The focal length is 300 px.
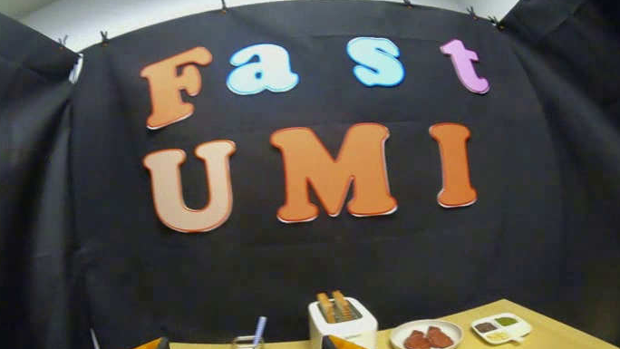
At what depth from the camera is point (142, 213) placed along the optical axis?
801mm

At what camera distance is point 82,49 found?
3.086 ft

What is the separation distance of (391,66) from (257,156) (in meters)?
0.601

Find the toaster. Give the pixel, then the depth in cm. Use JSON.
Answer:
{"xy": [342, 327], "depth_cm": 50.5}

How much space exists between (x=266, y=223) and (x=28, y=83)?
105.4cm

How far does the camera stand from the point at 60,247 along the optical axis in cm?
64.5

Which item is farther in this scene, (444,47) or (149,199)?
(444,47)

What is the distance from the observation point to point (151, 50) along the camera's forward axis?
925mm

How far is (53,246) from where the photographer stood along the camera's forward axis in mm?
626

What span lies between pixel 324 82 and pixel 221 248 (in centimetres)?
67.4

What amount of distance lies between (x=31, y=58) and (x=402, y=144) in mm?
1399

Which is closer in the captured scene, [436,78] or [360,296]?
[360,296]

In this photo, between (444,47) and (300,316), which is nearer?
(300,316)

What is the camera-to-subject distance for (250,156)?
2.820 ft

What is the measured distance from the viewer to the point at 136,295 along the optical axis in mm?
744

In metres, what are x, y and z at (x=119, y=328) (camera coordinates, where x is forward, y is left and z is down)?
(0.696, 0.609, 0.570)

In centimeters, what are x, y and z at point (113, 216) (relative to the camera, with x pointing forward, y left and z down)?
(78.7, 61.8, 13.5)

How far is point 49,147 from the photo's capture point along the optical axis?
28.67 inches
